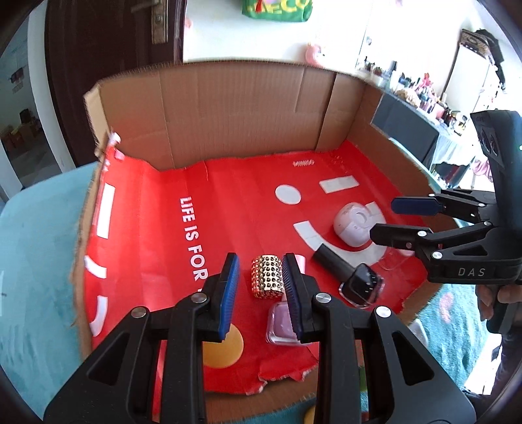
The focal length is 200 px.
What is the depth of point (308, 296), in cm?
7.7
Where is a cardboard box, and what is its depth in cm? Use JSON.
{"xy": [173, 116], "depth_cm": 19.1}
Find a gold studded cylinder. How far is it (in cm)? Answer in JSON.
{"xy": [267, 268], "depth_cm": 14.9}
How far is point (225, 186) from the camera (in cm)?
22.9
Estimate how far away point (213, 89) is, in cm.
18.4
